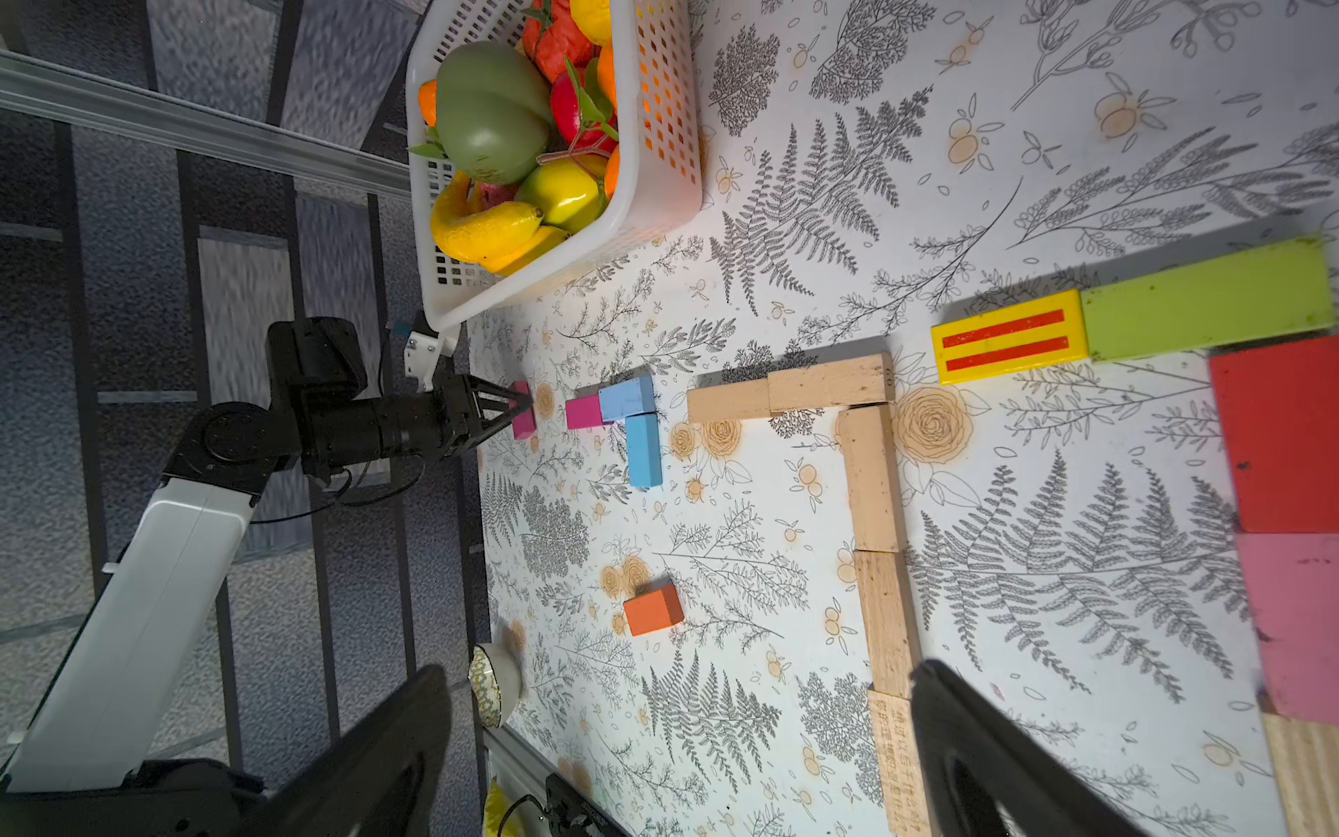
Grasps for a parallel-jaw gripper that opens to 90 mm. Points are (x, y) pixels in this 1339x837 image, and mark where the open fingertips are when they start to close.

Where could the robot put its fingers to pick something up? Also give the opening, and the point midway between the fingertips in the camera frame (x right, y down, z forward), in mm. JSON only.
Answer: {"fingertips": [[646, 579], [665, 640]], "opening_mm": 50, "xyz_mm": [-18, 156, 418]}

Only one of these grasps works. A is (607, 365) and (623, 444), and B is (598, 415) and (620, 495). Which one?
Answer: A

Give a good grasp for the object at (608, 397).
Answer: [[606, 378], [612, 435]]

